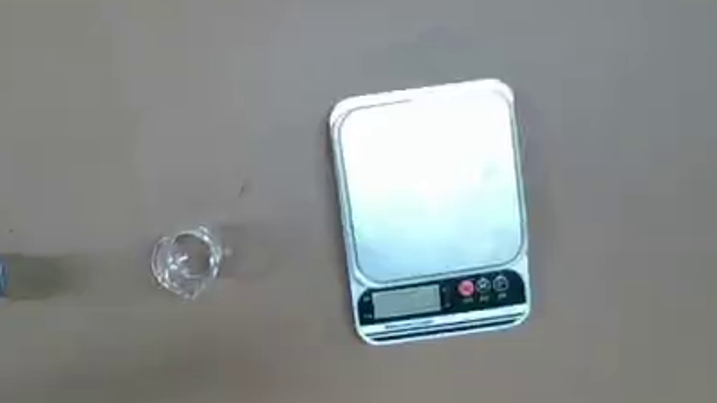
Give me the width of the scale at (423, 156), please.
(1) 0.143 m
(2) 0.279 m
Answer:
1
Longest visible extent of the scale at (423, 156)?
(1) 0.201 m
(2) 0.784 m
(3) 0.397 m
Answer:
1
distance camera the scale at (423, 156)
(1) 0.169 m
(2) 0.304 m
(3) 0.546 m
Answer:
3
